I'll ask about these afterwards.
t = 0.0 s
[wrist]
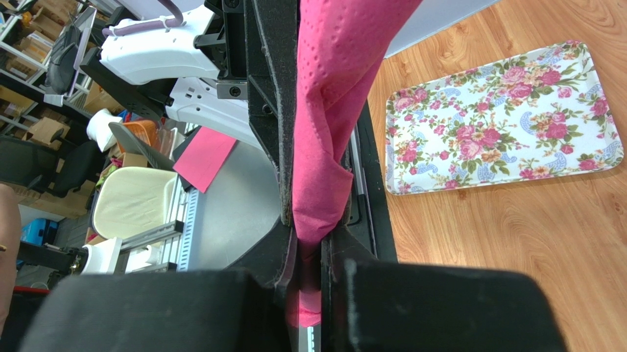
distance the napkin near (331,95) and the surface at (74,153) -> The direct distance between the napkin near (331,95) and the surface at (74,153) works out to 4072 millimeters.
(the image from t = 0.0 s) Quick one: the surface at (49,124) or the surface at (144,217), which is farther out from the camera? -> Between the surface at (144,217) and the surface at (49,124), the greater distance from the camera belongs to the surface at (49,124).
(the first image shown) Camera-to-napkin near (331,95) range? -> Measured from the camera, the napkin near (331,95) is 98 millimeters away.
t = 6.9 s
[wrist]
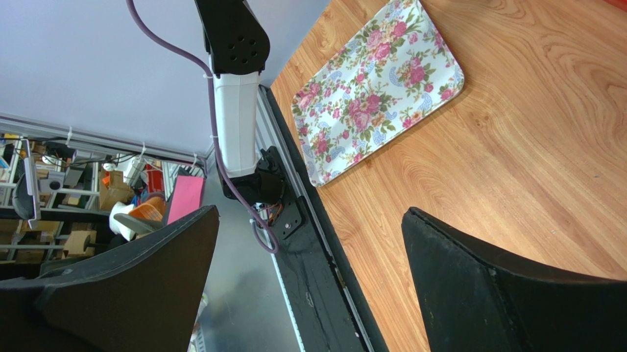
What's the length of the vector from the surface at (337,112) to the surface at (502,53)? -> The direct distance between the surface at (337,112) and the surface at (502,53) works out to 265 millimeters.
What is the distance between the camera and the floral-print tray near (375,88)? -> From where the picture was taken, the floral-print tray near (375,88) is about 512 millimeters away.
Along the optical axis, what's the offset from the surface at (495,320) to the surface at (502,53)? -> The surface at (502,53) is farther from the camera than the surface at (495,320) by 306 millimeters.
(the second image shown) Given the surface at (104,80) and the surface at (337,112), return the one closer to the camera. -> Between the surface at (104,80) and the surface at (337,112), the one closer to the camera is the surface at (337,112).
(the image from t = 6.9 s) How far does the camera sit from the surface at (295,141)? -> The camera's distance to the surface at (295,141) comes out to 650 millimeters.
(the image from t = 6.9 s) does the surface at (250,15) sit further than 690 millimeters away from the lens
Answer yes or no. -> No
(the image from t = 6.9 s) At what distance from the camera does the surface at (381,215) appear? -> The image puts the surface at (381,215) at a depth of 470 millimeters.
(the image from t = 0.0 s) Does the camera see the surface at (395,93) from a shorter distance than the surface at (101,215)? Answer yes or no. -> Yes
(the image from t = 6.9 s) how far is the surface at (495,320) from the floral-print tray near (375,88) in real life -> In the real scene, the floral-print tray near (375,88) and the surface at (495,320) are separated by 476 millimeters, point to point.
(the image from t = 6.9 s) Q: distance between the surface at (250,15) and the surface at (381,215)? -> The estimated distance from the surface at (381,215) to the surface at (250,15) is 317 millimeters.
